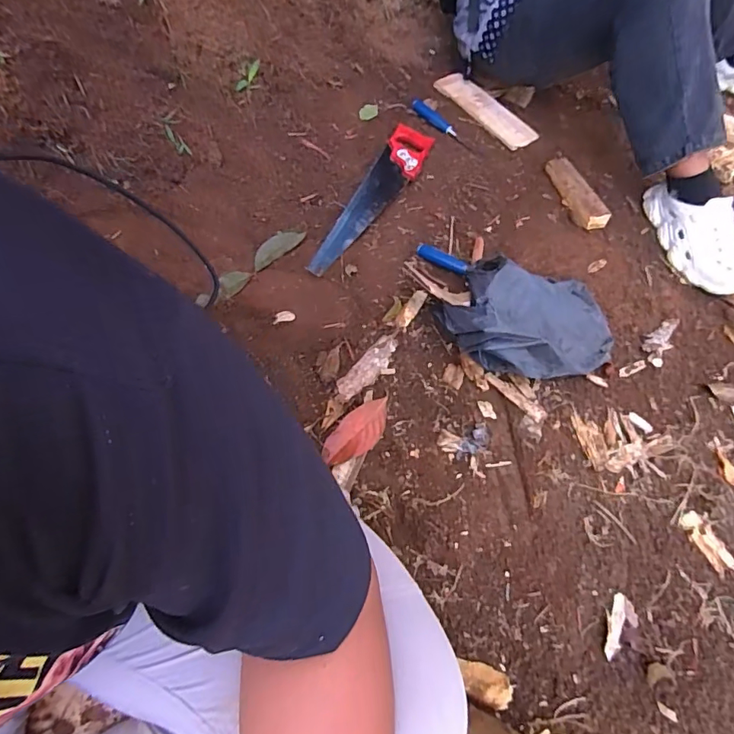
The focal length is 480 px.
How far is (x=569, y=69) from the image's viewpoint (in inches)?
40.72

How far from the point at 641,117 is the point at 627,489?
0.690 meters

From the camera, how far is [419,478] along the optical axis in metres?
0.657

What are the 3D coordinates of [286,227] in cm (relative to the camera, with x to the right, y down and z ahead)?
(-14.7, -25.5, 88.3)

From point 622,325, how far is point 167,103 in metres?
0.907

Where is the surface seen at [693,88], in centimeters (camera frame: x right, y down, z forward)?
(55.4, -47.2, 82.1)

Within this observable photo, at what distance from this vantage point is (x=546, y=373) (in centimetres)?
68.5

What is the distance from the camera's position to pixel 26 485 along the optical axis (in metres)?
0.135

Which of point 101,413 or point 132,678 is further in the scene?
point 132,678

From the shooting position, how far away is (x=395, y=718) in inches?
13.36

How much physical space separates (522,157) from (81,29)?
34.17 inches

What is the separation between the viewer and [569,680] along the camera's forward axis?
55.0cm

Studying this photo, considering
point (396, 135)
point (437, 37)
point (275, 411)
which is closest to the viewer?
point (275, 411)

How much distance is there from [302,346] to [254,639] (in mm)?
548

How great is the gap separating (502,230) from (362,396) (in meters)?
0.480

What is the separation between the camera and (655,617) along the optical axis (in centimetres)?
62.7

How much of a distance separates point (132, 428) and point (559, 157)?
1.135m

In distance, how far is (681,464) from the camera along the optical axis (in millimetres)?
707

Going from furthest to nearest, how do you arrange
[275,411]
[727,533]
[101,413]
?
[727,533] > [275,411] > [101,413]

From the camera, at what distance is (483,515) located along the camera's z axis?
632mm

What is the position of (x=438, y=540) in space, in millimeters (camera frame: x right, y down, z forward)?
(90, 219, 610)

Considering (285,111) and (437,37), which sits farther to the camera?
(437,37)

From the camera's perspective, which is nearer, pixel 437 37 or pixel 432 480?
pixel 432 480
